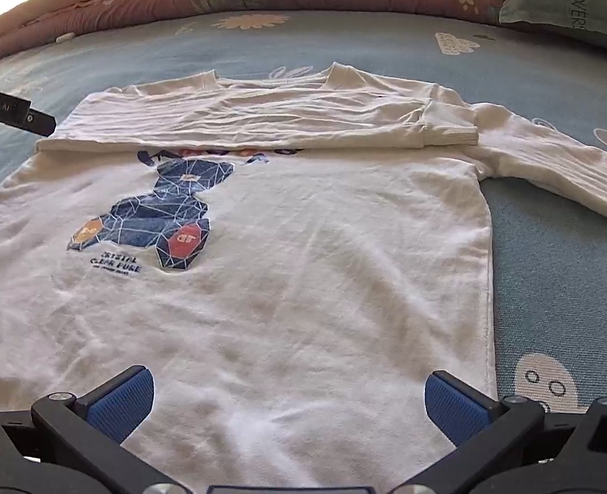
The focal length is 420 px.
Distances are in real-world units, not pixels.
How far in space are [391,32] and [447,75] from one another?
0.757ft

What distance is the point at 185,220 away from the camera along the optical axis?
0.901ft

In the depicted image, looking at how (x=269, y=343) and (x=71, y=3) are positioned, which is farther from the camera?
(x=71, y=3)

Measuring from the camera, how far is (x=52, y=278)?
236 millimetres

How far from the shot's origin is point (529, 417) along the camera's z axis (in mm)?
75

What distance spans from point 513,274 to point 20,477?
0.240 meters

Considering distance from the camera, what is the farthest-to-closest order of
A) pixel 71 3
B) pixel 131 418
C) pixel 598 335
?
pixel 71 3
pixel 598 335
pixel 131 418

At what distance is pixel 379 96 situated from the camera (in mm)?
402

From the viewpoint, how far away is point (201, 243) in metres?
0.250

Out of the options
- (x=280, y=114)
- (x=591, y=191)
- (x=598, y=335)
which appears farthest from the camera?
(x=280, y=114)

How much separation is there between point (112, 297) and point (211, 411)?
9.5 cm

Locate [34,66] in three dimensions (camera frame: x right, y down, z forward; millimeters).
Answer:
(-597, -418, 753)

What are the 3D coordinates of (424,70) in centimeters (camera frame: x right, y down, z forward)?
(15.0, -22.0, 47.9)

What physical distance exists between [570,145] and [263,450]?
360 millimetres

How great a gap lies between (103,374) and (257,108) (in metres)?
0.296

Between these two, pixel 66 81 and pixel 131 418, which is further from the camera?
pixel 66 81

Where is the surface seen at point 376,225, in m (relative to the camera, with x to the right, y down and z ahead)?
(0.044, -0.013, 0.254)

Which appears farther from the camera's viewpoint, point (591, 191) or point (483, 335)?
point (591, 191)

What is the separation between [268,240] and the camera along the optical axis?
0.821ft

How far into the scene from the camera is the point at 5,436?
60mm

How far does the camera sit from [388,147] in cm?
31.7

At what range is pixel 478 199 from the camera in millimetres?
255

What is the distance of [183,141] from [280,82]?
149 mm
